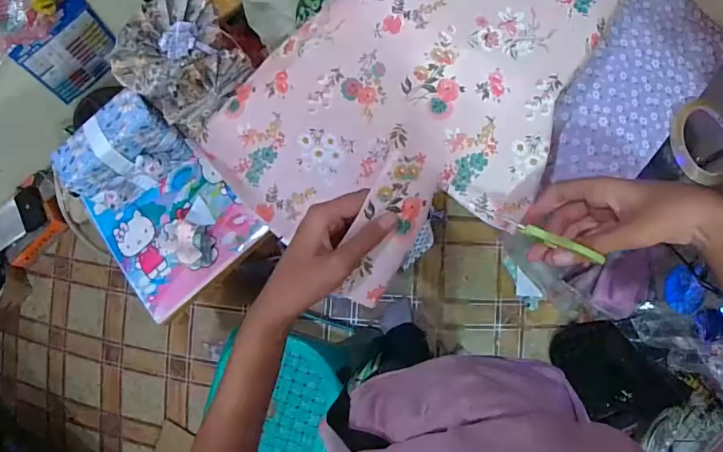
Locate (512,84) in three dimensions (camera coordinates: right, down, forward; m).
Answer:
(0.130, -0.119, 0.395)

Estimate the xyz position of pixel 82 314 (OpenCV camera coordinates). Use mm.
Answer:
(-976, 337, 1508)

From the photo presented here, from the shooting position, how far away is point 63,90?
133.5cm

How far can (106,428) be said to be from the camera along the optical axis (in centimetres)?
145.3

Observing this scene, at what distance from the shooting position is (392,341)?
4.548 feet

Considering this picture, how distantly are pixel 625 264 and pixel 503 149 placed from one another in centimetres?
53.5

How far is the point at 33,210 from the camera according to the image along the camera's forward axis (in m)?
1.48

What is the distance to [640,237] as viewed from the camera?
319mm

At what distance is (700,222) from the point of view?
29.7 centimetres

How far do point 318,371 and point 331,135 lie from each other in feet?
1.97

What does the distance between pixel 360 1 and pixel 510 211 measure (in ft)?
0.77

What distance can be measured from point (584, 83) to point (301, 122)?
1.000 ft

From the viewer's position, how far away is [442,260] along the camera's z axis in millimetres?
1464

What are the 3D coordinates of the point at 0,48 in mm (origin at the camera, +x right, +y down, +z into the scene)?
(-886, -391, 894)

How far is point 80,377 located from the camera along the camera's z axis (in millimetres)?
1472

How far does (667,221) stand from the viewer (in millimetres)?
309

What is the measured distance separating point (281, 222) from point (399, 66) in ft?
0.59
